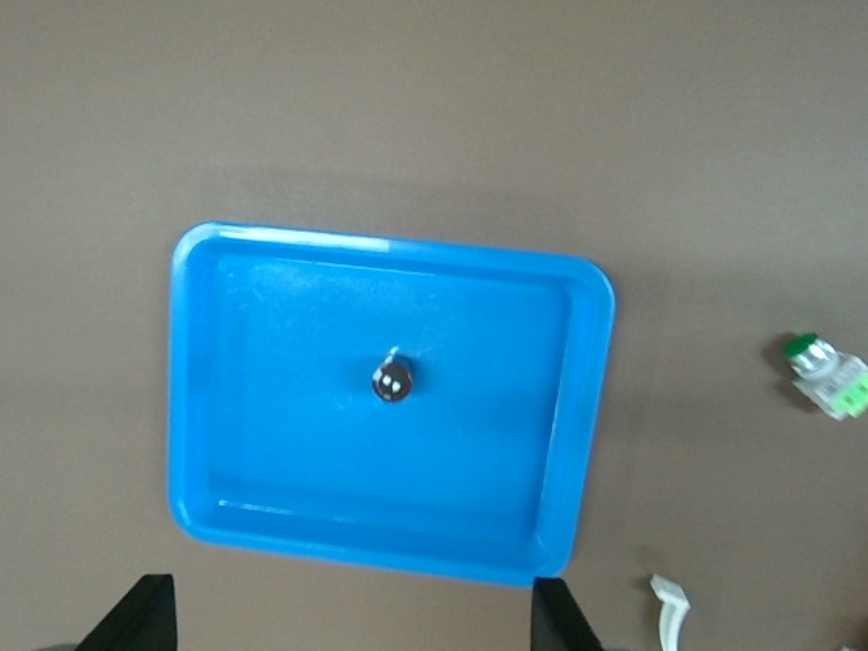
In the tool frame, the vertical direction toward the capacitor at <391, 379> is up.
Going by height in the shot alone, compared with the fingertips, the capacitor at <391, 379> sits higher.
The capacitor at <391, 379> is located 290 mm from the end effector's fingertips.
